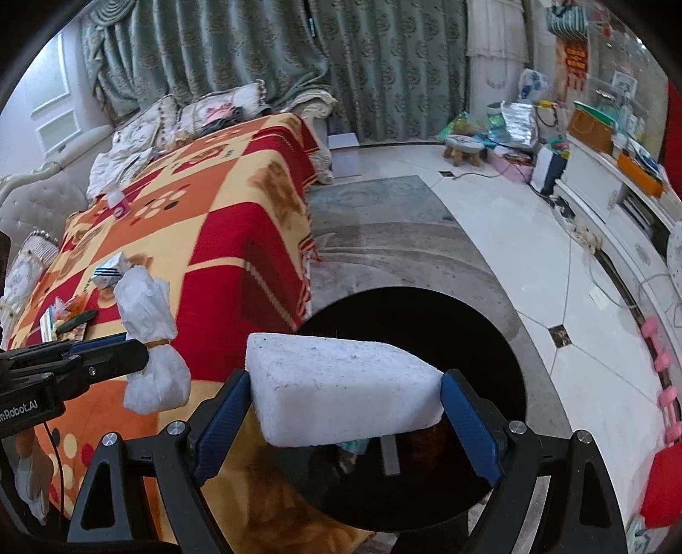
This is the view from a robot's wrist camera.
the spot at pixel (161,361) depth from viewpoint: 11 centimeters
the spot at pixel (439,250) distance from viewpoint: 75 centimeters
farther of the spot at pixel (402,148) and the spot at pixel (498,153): the spot at pixel (402,148)
